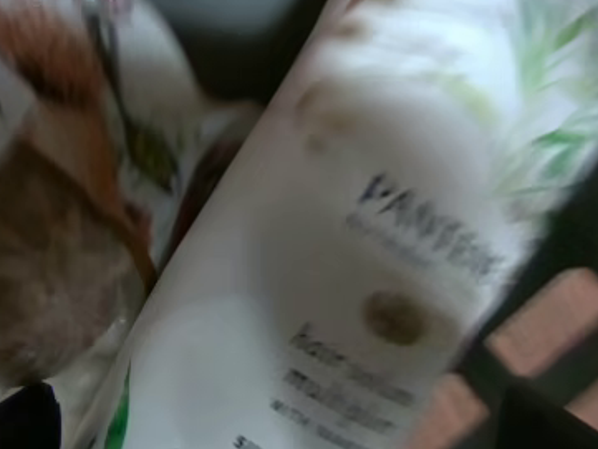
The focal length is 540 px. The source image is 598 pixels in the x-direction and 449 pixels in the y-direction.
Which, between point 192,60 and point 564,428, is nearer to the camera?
point 564,428

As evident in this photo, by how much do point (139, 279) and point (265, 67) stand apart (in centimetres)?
5.0

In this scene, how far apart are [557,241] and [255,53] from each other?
77 millimetres

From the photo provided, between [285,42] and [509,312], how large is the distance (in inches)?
3.03

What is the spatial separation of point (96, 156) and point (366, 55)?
52mm

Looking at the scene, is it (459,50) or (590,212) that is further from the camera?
(590,212)

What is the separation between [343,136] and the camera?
9.6 cm

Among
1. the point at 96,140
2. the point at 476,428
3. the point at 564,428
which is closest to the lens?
the point at 564,428

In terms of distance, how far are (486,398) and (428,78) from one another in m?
0.070

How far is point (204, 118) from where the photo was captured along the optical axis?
0.345 feet

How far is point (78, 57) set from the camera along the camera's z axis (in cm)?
9.3

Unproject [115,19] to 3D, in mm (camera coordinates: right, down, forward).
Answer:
(-33, -37, 95)

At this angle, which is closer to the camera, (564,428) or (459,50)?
(564,428)

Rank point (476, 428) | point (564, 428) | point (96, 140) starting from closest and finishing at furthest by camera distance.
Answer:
point (564, 428), point (96, 140), point (476, 428)

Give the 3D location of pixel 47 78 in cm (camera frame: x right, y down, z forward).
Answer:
(-4.4, -2.6, 9.2)

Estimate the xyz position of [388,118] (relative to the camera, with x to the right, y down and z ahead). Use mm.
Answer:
(16, -19, 97)

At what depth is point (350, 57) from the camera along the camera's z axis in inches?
3.80

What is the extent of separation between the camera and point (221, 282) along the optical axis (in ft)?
0.315

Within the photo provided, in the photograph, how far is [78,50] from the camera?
0.093 meters

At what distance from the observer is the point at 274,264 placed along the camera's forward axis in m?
0.097

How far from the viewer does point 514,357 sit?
0.394 ft

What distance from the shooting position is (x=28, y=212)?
0.095 metres

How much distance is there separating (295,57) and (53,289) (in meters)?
0.066
